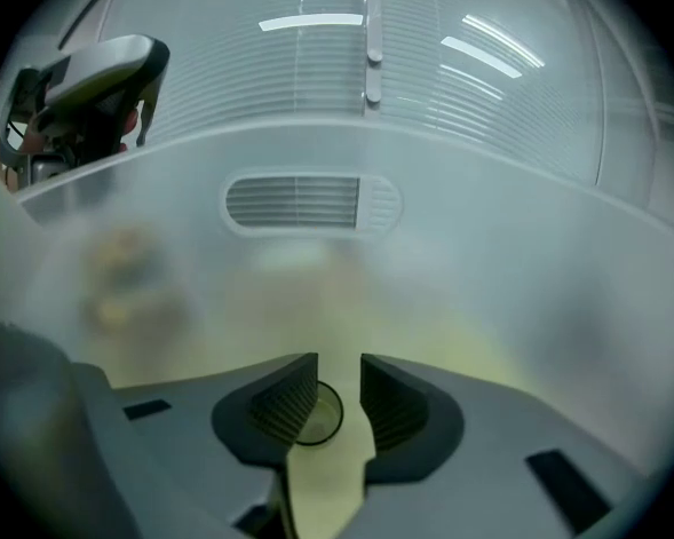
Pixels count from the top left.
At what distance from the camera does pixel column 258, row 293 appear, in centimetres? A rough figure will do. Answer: The depth is 44 cm.
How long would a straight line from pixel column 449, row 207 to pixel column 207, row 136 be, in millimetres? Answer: Around 666 mm.
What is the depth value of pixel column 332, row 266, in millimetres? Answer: Around 426 mm.
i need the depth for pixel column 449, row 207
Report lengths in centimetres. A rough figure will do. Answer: It's roughly 40 cm from the lens.
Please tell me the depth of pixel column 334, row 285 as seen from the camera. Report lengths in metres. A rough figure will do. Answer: Roughly 0.44 m.
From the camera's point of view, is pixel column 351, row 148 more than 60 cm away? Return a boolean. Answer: false
